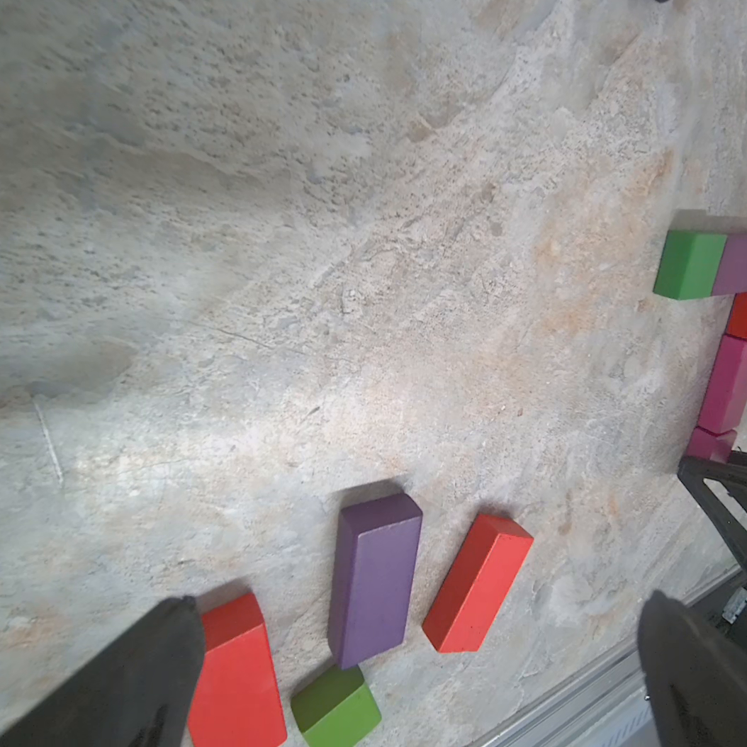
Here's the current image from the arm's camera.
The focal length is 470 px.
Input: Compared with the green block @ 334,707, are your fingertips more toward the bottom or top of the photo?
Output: The fingertips are nearer the top of the photo than the green block @ 334,707.
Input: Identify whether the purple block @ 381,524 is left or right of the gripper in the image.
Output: left
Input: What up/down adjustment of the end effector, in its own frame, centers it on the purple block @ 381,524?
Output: In the gripper's frame, the vertical correction needed to align with the purple block @ 381,524 is 4.3cm down.
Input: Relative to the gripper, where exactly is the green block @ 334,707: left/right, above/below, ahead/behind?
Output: The move is 3.4cm left, 11.4cm down and 4.4cm forward.
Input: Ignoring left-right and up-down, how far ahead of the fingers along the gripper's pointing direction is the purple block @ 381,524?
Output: Roughly 6.3cm ahead of the tips.
